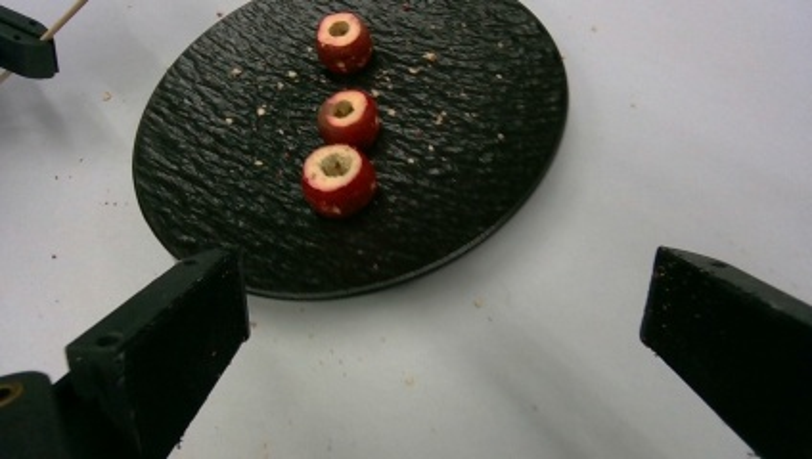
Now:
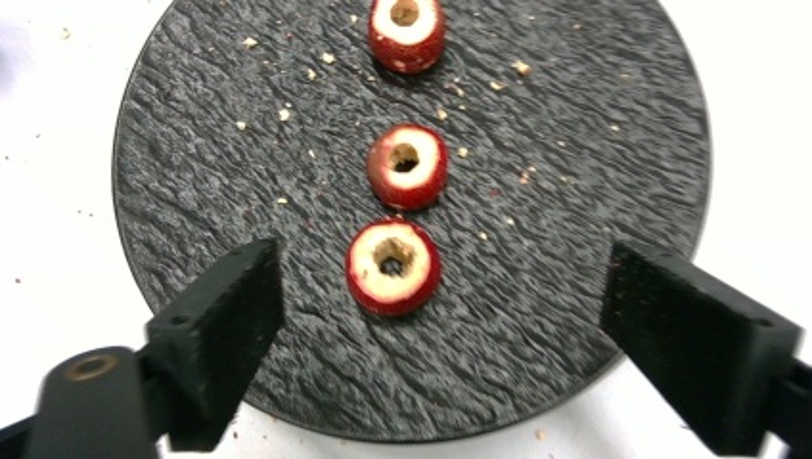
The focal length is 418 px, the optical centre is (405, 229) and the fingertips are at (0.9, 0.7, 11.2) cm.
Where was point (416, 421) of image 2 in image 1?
[360, 278]
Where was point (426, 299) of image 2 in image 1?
[367, 204]
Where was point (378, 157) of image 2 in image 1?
[324, 111]
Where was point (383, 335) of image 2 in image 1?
[333, 234]
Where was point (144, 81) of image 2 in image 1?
[160, 100]
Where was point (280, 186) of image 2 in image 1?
[258, 155]
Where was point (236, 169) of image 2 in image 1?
[225, 148]
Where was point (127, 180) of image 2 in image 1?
[144, 158]
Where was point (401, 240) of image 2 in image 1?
[341, 155]
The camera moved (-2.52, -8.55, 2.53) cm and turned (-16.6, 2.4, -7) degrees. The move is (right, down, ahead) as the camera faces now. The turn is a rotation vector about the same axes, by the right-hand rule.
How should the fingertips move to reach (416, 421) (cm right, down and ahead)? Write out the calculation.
Match in image 1: (360, 278)
Lens distortion: small
With the camera's turn undone = (360, 278) rotated by (16.6, -2.4, 7) degrees = (343, 149)
Parallax in y = 149 − 421 = -272 px
Pixels from centre = 149 − 229 = -80 px
Depth = (focal length × move down − pixels from centre × move ahead) / parallax = (418 × (-8.55) − (-80) × 2.53) / (-272) = (-3573.9 − (-202.4)) / (-272) = -3371.5 / (-272) = 12.4 cm
Right of the camera = (x − centre x) × depth / focal length = (416 − 405) × 12.4 / 418 = 0.3 cm
Down from the camera = (y − centre y) × depth / focal length = (421 − 229) × 12.4 / 418 = 5.7 cm
Offset = (right, down, depth) − fingertips = (0.3, 5.7, 12.4) − (0.9, 0.7, 11.2) = (-0.6, 5.0, 1.2) cm
Would the fingertips close on that exact spot? no
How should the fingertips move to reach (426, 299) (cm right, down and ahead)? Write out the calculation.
Match in image 1: (367, 204)
Lens distortion: small
With the camera's turn undone = (367, 204) rotated by (16.6, -2.4, 7) degrees = (358, 70)
Parallax in y = 70 − 299 = -229 px
Pixels from centre = 70 − 229 = -159 px
Depth = (focal length × move down − pixels from centre × move ahead) / parallax = (418 × (-8.55) − (-159) × 2.53) / (-229) = (-3573.9 − (-402.27)) / (-229) = -3171.63 / (-229) = 13.8 cm
Right of the camera = (x − centre x) × depth / focal length = (426 − 405) × 13.8 / 418 = 0.7 cm
Down from the camera = (y − centre y) × depth / focal length = (299 − 229) × 13.8 / 418 = 2.3 cm
Offset = (right, down, depth) − fingertips = (0.7, 2.3, 13.8) − (0.9, 0.7, 11.2) = (-0.2, 1.6, 2.6) cm
Would the fingertips close on that exact spot? no
